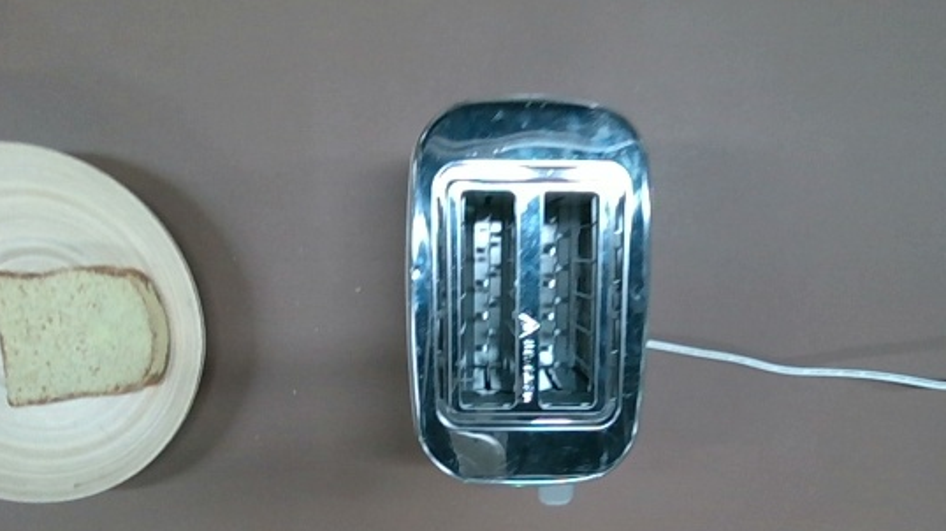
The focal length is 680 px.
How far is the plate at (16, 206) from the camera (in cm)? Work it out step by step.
True size ≈ 29.2 cm
Edge pixels: (68, 155), (68, 500)
Apparent size = 500 − 155 = 345 px
Distance from the camera = focal length × true size / apparent size = 680 × 29.2 / 345 = 57.6 cm
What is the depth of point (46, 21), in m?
0.568
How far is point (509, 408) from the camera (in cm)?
44.9
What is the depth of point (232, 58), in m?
0.576
